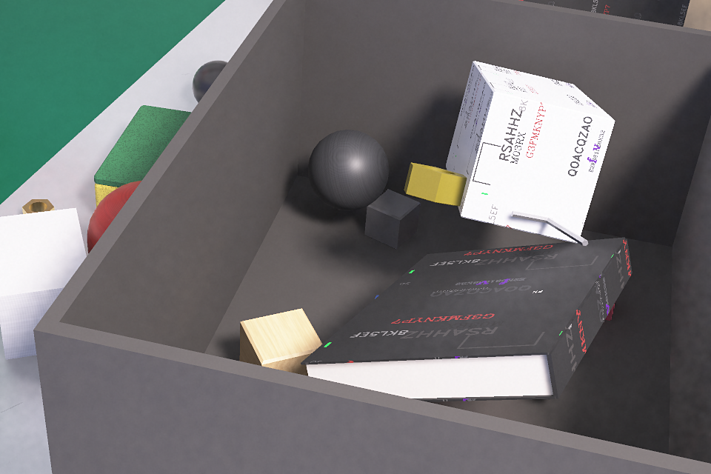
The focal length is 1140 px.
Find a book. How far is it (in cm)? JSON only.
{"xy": [481, 324], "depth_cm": 54.0}
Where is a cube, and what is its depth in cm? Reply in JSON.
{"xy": [392, 218], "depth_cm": 79.1}
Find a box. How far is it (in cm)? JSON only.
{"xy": [527, 149], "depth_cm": 63.2}
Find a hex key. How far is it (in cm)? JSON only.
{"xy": [552, 224], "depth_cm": 62.9}
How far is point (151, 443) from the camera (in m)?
0.49
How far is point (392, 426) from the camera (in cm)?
44.6
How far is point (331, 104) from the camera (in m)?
0.83
